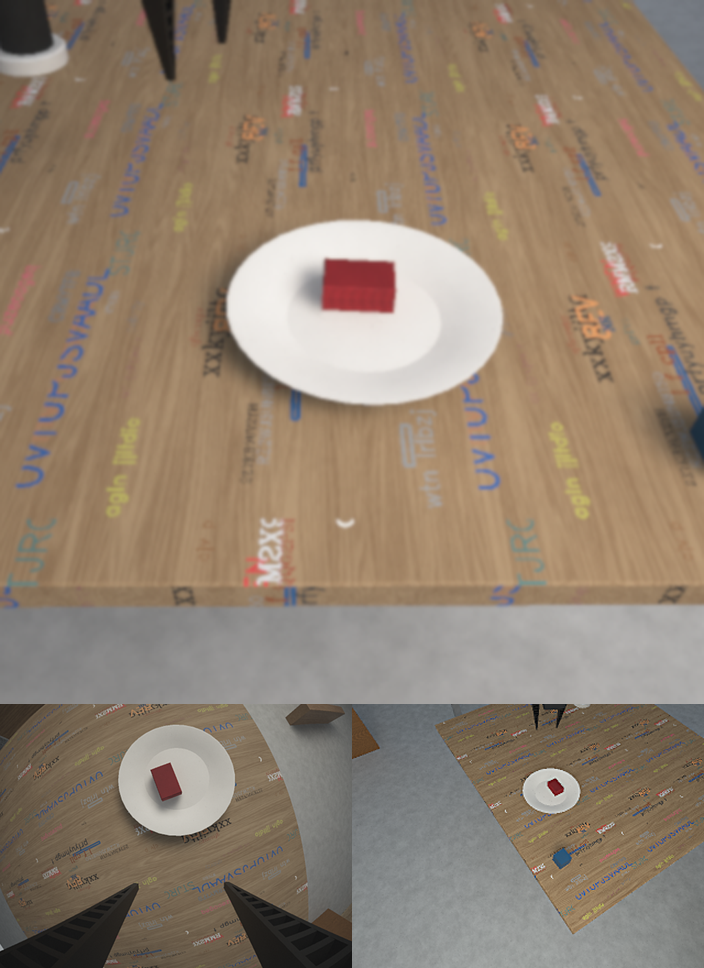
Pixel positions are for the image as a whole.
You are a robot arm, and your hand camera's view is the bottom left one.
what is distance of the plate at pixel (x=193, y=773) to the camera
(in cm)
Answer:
29.3 cm from the camera.
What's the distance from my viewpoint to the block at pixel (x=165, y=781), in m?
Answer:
Roughly 0.269 m.
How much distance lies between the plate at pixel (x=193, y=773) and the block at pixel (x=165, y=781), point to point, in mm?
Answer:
About 63 mm, straight-line.
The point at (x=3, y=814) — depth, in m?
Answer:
I'd say 0.301 m.
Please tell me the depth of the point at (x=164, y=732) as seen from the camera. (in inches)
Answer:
The camera is 10.7 in from the point at (x=164, y=732).
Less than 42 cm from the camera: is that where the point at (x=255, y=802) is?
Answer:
yes
